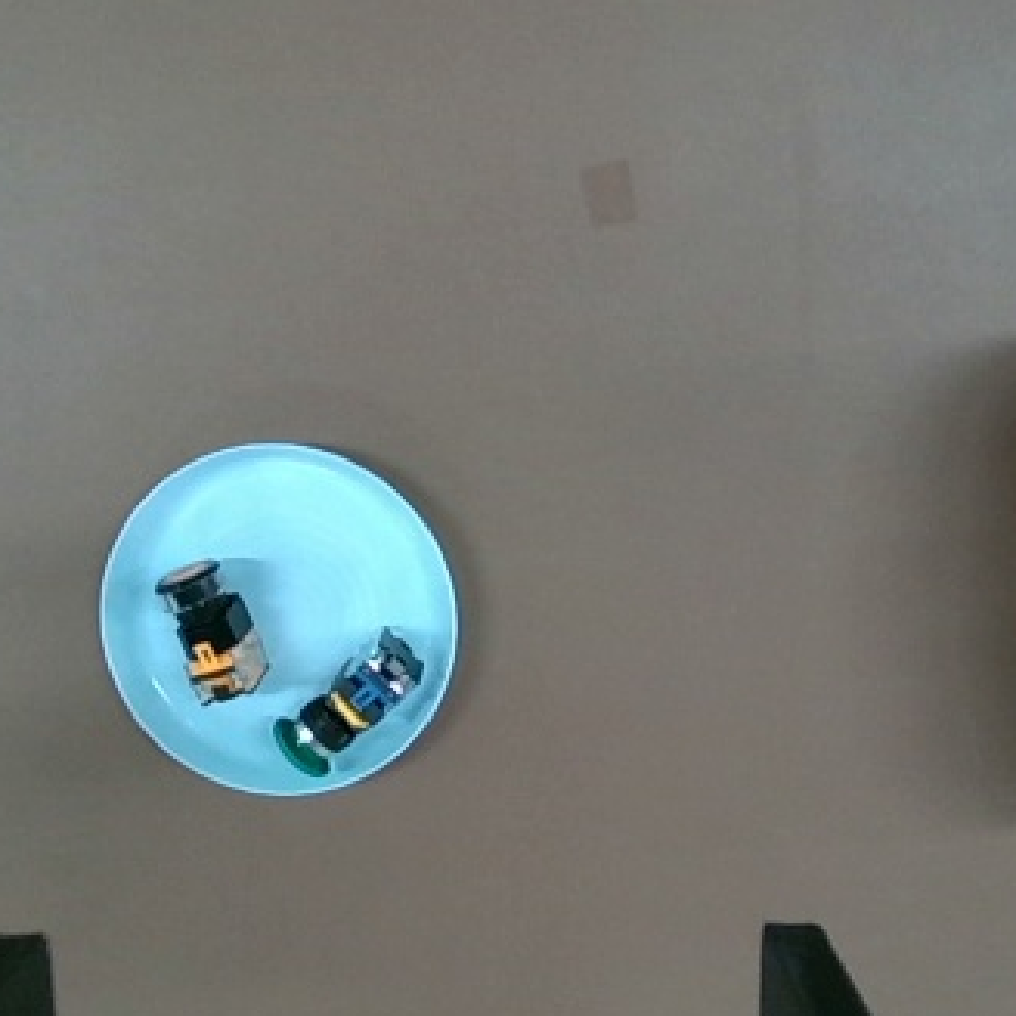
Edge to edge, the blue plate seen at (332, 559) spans 183 millimeters.
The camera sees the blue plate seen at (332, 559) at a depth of 627 millimeters.
